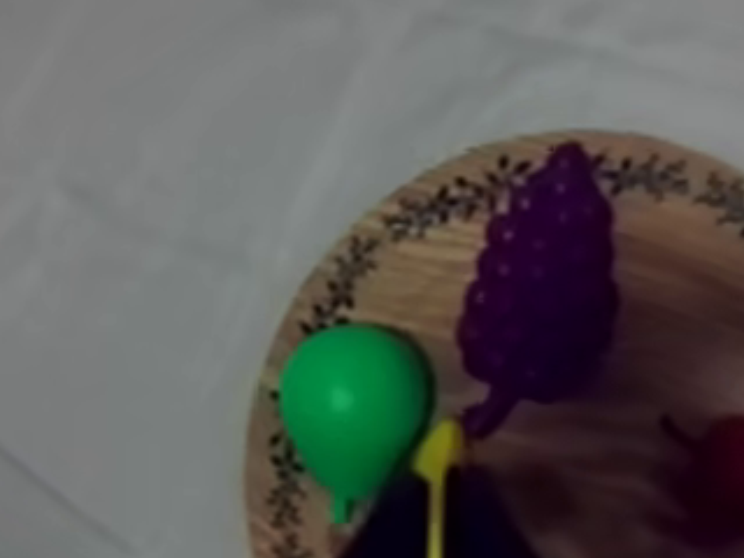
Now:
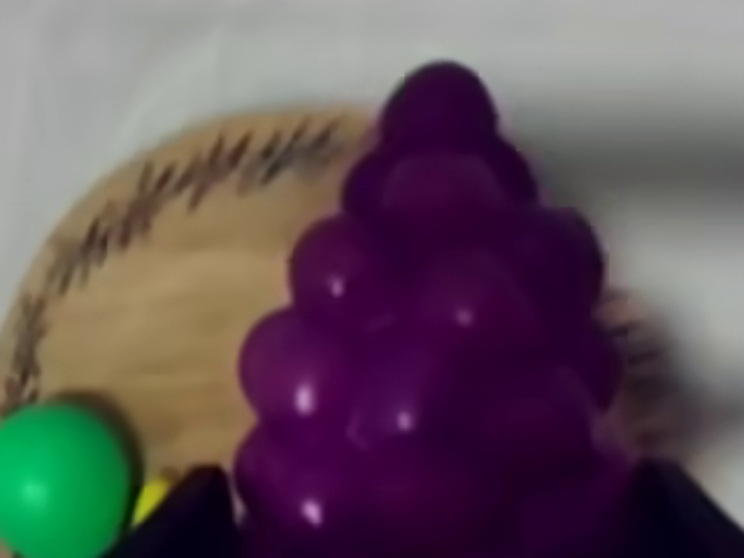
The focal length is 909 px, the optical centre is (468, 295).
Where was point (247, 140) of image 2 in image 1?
[590, 157]
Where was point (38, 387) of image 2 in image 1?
[347, 315]
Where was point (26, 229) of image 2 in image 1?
[359, 180]
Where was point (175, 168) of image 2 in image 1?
[520, 164]
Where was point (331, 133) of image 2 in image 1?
[664, 169]
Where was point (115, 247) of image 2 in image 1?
[446, 215]
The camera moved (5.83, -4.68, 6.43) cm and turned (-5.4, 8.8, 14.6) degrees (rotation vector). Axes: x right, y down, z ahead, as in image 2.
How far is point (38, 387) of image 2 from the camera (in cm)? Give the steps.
Match in image 1: (347, 315)
Lens distortion: too large to triangulate
Depth by eye ≈ 37.0 cm
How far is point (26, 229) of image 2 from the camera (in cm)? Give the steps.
Match in image 1: (359, 180)
Lens distortion: too large to triangulate
Depth by eye ≈ 38.1 cm
